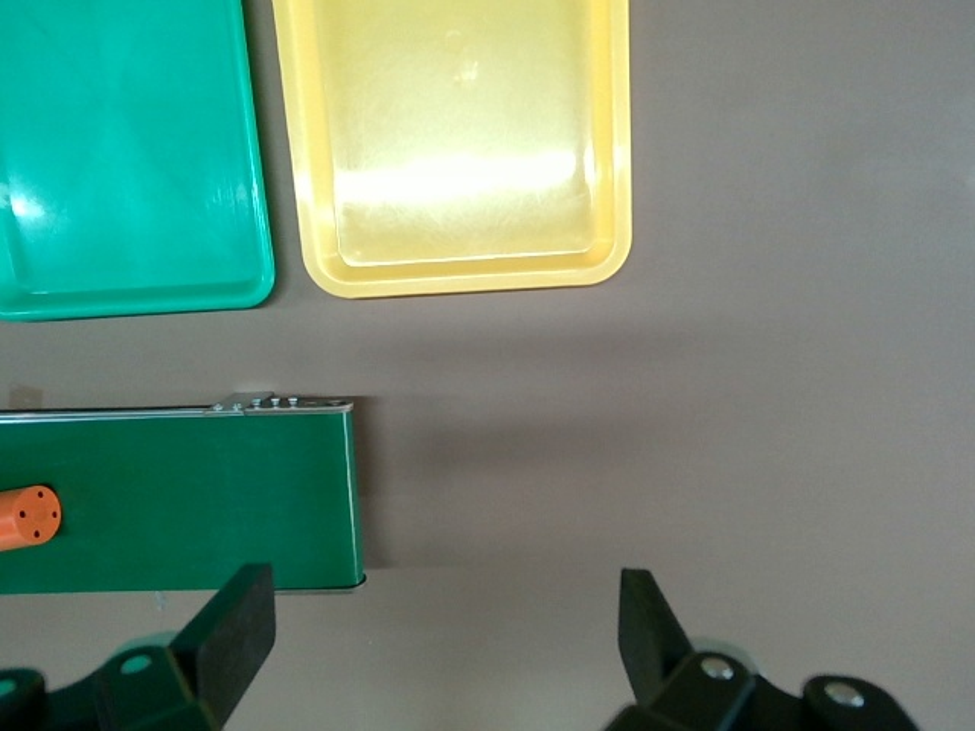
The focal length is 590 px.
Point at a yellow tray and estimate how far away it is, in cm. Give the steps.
Pixel: (465, 137)
Edge pixels: (290, 149), (631, 145)
Span in pixels = √((631 - 290)² + (149 - 145)²) = 341 px
True span ≈ 26.7 cm
Distance = focal length · true span / span in pixels = 590 · 26.7 / 341 = 46.2 cm
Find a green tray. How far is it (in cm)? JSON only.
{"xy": [122, 151], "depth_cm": 48.1}
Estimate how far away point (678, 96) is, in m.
0.47
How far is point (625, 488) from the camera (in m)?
0.54
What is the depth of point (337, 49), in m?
0.47
